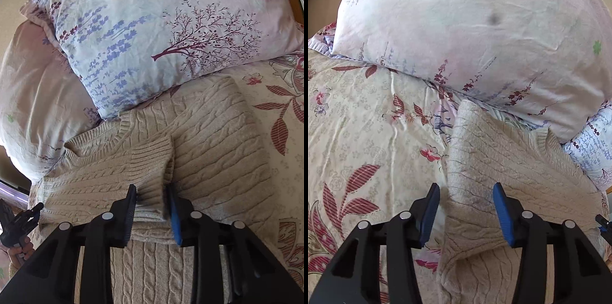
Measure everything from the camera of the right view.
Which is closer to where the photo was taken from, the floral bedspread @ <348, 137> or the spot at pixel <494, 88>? The floral bedspread @ <348, 137>.
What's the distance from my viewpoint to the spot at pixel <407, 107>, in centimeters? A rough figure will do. 15 centimeters.
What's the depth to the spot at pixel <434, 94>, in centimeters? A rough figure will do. 17 centimeters.
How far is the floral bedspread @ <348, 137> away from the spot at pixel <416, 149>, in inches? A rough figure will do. 3 inches.
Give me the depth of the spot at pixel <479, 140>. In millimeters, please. 143 millimeters.
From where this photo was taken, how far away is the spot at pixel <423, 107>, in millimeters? 157 millimeters.
